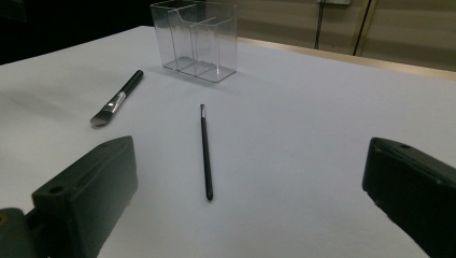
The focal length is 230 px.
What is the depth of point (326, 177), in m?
0.203
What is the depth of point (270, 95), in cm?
32.1
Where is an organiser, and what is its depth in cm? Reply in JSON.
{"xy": [195, 24], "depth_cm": 31.7}
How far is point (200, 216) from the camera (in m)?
0.179
